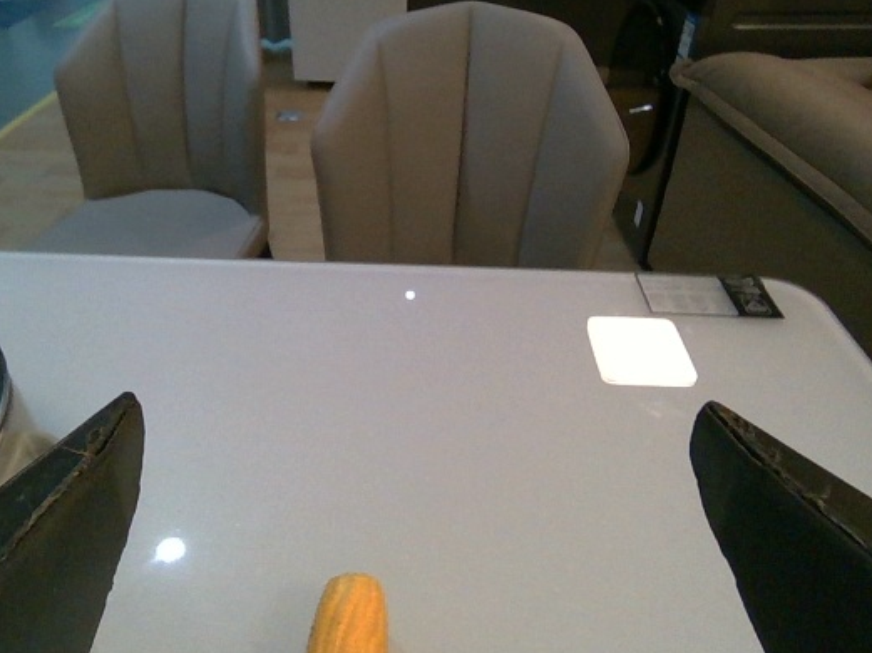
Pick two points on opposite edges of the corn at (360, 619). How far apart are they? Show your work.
Physical span ≈ 4.2 cm
Edge pixels: (313, 619), (387, 619)
Span in pixels = 387 − 313 = 74 px
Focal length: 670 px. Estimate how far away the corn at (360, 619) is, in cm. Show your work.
Depth = focal length × physical span / span in pixels = 670 × 4.2 / 74 = 38.0 cm
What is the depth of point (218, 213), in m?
1.506
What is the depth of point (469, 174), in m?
1.137
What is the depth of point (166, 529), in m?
0.489
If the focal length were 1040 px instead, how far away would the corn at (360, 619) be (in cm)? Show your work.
Depth = focal length × physical span / span in pixels = 1040 × 4.2 / 74 = 59.0 cm
